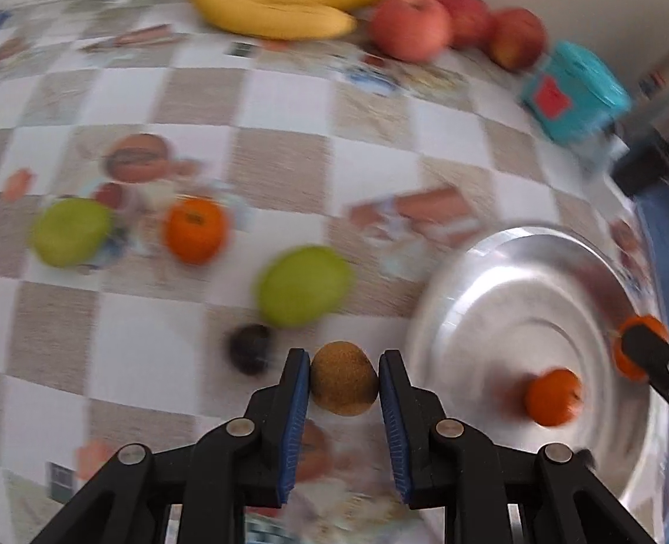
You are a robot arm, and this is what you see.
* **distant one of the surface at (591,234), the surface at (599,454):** The surface at (591,234).
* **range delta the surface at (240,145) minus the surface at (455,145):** -4 cm.
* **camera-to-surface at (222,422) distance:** 17 cm.
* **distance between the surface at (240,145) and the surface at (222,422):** 17 cm.
